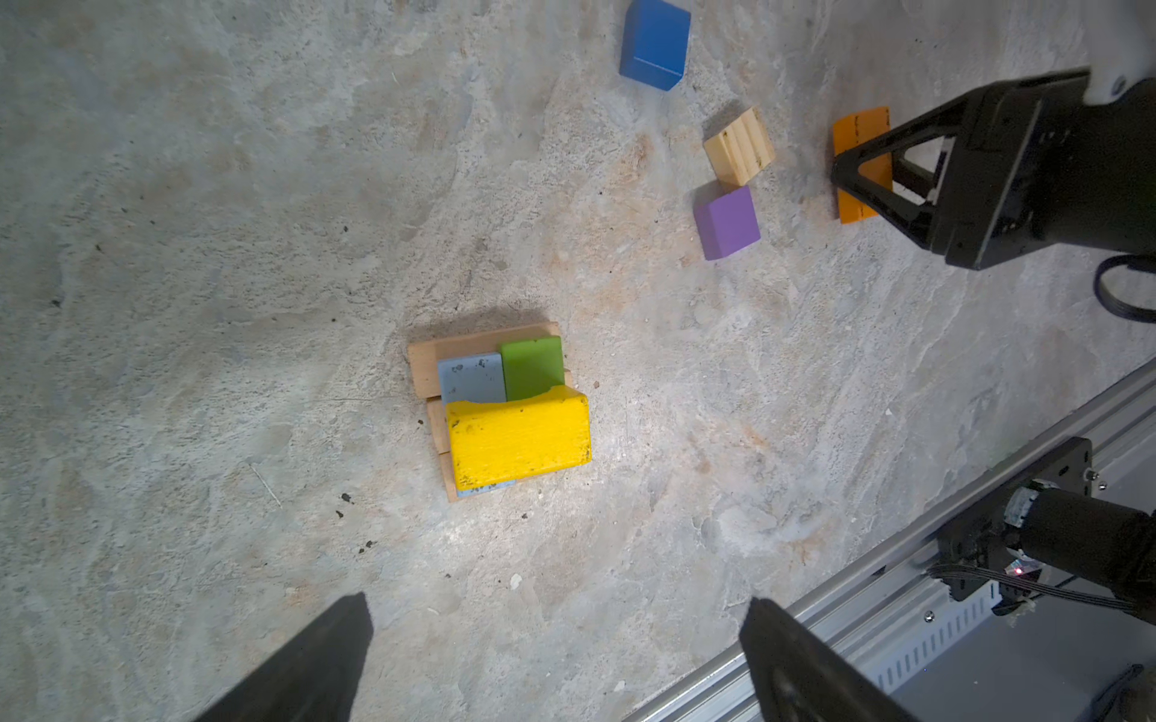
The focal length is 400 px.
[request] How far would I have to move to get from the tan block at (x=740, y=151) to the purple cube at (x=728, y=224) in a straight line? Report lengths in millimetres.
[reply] 37 mm
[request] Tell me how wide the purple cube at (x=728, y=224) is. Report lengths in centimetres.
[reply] 3.3 cm
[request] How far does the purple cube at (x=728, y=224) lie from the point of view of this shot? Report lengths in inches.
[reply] 9.1 in
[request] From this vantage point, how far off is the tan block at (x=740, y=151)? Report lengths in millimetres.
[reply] 227 mm
